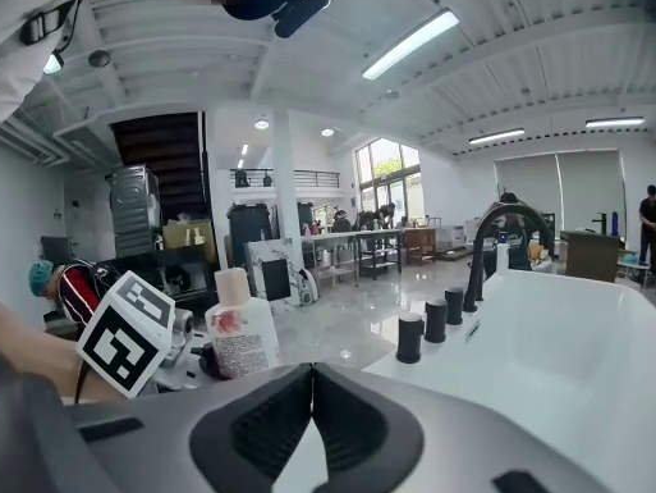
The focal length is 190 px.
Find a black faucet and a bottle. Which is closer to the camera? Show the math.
Black faucet: pixel (469, 305), depth ≈ 46.7 cm
Bottle: pixel (239, 323), depth ≈ 16.4 cm
Compare the depths: 16.4 < 46.7
Closer: bottle
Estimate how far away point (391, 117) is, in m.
3.044
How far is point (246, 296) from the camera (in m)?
0.176
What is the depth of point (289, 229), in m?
2.570
